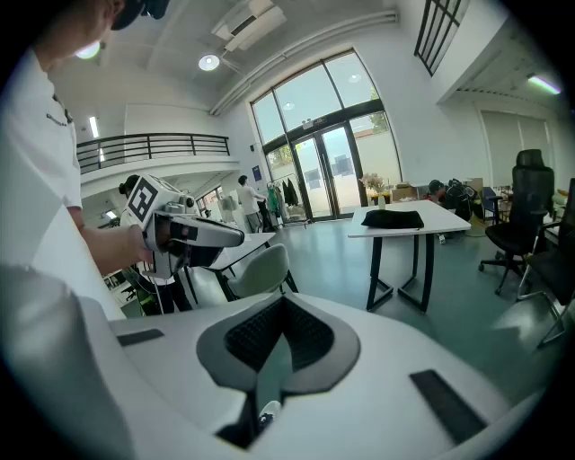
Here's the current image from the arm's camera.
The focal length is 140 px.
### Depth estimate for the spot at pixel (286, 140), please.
3.67 m

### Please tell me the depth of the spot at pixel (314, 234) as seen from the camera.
3.10 m

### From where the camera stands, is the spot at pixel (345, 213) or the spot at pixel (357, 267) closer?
the spot at pixel (357, 267)

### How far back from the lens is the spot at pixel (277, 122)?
3.64 m

